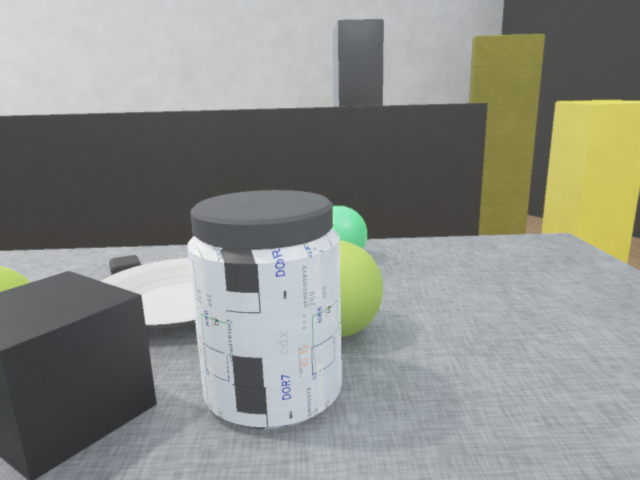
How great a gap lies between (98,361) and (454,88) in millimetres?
3922

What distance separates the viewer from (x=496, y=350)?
0.338 metres

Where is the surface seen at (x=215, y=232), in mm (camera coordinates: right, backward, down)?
(-50, -236, -4)

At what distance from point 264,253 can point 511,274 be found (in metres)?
0.320

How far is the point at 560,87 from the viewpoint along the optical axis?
11.887 feet

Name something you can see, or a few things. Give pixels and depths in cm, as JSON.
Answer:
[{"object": "jar", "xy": [267, 305], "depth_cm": 23.8}]

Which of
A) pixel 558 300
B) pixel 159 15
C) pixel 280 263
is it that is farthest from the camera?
pixel 159 15

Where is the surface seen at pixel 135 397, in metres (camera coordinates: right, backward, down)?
(-0.102, -0.274, 0.087)

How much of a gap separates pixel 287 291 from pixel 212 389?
74mm

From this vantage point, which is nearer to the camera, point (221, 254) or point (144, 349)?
point (221, 254)

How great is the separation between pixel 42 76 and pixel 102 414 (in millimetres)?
2520

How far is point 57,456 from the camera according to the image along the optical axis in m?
0.241

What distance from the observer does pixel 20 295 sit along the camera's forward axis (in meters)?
0.269

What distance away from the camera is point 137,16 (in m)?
2.476

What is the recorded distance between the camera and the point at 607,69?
10.934 feet

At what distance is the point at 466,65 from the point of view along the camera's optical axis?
12.509 ft

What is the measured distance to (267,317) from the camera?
0.239 meters

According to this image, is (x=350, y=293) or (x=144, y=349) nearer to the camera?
(x=144, y=349)
